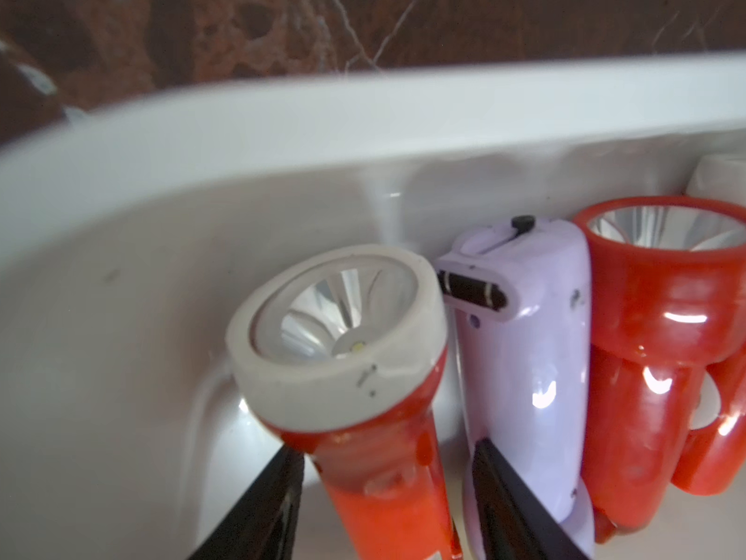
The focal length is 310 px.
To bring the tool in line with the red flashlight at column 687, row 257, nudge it right.
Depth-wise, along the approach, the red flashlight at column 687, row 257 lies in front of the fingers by 0.6 centimetres.
